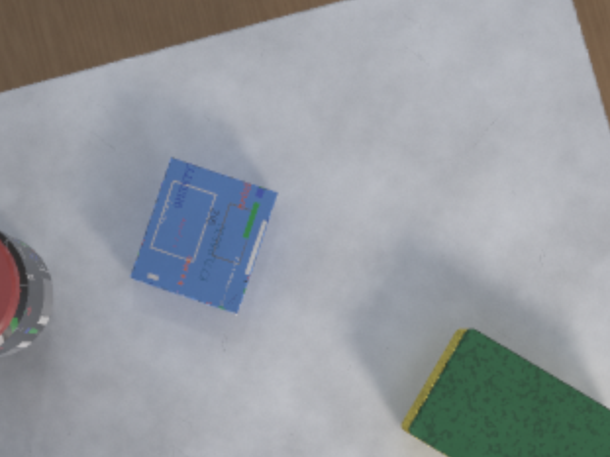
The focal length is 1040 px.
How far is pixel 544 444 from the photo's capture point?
2.063 feet

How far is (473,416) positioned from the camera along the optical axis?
0.628 m

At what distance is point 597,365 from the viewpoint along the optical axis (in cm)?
67.2

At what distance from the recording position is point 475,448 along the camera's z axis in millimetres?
626
